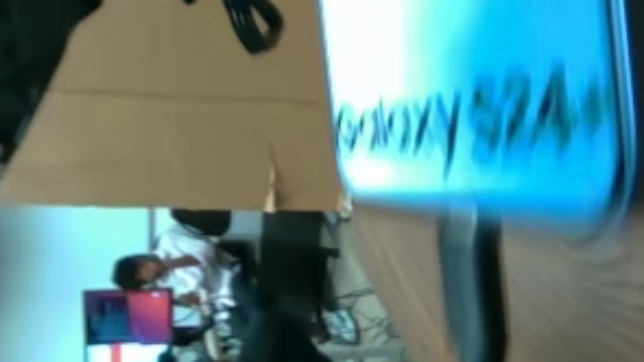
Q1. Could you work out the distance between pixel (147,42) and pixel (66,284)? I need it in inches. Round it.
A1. roughly 139 inches

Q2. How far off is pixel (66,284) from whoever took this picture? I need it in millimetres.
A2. It's about 4099 millimetres away.

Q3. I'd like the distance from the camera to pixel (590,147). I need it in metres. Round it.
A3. Close to 0.08 metres.

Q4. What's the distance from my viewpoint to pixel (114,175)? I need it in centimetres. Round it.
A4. Pixel (114,175) sits about 94 centimetres away.

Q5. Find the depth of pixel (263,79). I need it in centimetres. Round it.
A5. Pixel (263,79) sits about 92 centimetres away.

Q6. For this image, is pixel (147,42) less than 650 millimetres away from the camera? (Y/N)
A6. N

